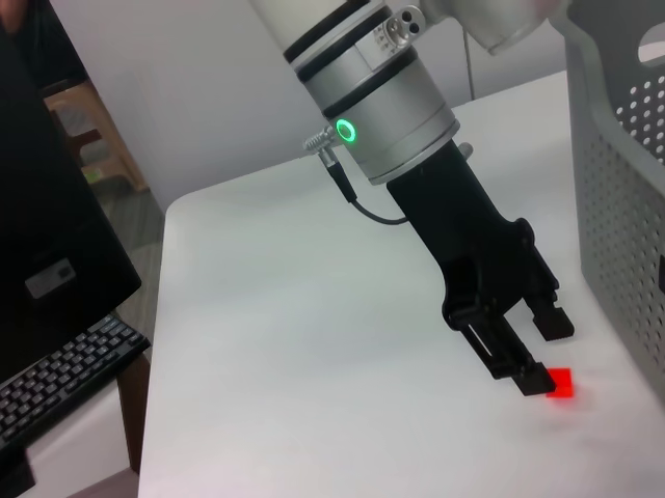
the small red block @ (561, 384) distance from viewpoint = 37.5 cm.
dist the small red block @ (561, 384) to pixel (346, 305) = 17.4 cm.
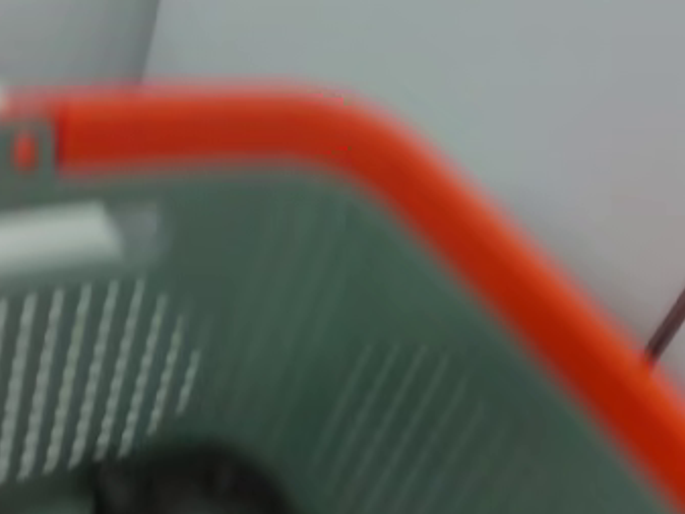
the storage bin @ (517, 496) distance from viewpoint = 41.3 cm.
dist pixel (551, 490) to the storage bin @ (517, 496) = 1.7 cm.
